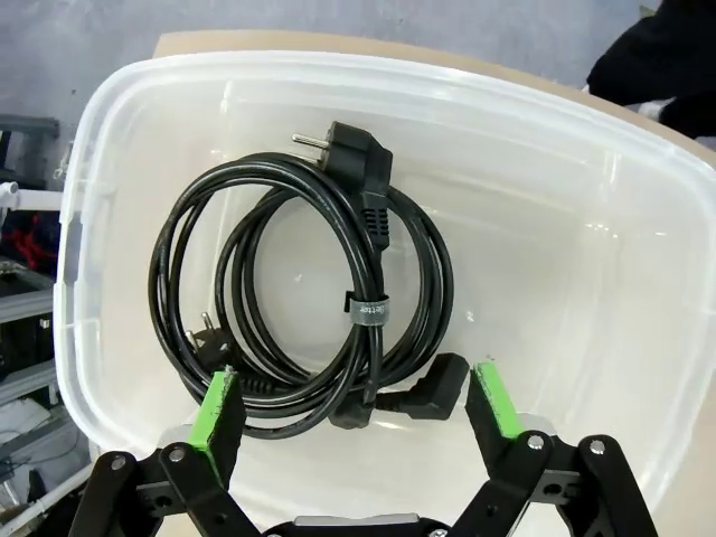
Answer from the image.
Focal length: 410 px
Find the distance between the spot at pixel (546, 320) and the camera. [metres] Round it.
It's 0.24 metres away.
How far does the camera sit from the spot at pixel (613, 423)? [metres] Round it.
The camera is 0.19 metres from the spot at pixel (613, 423).
Depth to the spot at pixel (634, 228), please. [metres] Round it.
It's about 0.20 metres away.
Depth estimate for the spot at pixel (190, 158), please. [metres] Round it.
Looks like 0.25 metres.
